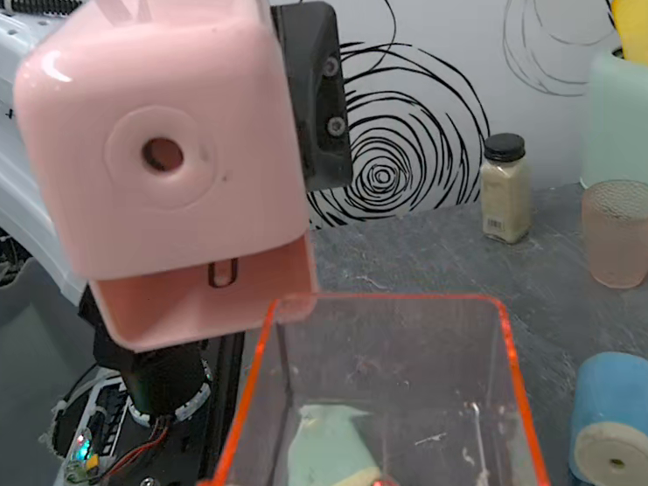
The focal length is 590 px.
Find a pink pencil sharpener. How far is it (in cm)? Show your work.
Location: (151, 96)
Opposite edges: (40, 190), (295, 136)
Size in the image = √((295 - 40)² + (190 - 136)²) = 261 px
Actual size ≈ 5.2 cm
Distance from the camera = focal length × actual size / size in the image = 590 × 5.2 / 261 = 11.8 cm
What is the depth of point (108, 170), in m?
0.116
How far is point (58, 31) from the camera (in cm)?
12.5
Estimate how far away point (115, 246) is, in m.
0.123
